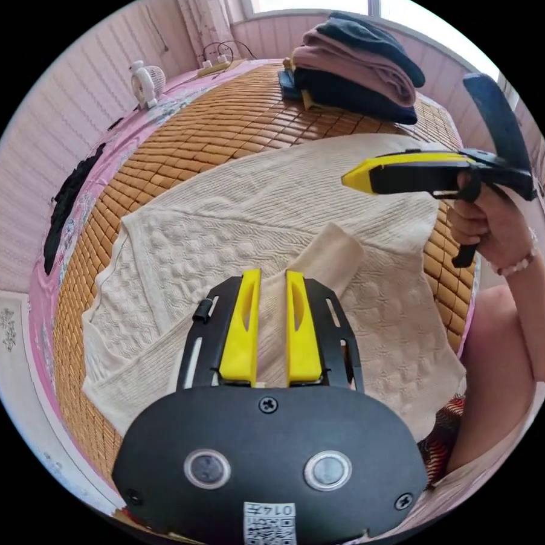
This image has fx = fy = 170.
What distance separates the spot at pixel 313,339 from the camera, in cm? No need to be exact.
7 centimeters
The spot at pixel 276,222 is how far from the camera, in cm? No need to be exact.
20 centimeters
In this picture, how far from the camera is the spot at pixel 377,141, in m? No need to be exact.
0.22 meters
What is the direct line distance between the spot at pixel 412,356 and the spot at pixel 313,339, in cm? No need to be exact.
16 centimeters
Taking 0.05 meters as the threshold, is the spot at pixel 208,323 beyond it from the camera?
Yes
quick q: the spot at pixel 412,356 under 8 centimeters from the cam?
No
